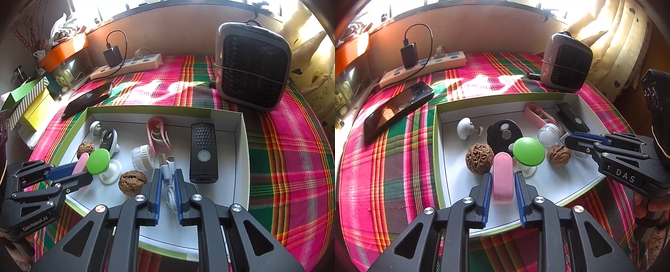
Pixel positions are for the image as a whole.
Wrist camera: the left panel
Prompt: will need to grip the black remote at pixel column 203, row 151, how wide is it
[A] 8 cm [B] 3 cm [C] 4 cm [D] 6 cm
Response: B

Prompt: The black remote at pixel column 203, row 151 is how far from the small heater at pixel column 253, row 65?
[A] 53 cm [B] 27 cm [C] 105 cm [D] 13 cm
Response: D

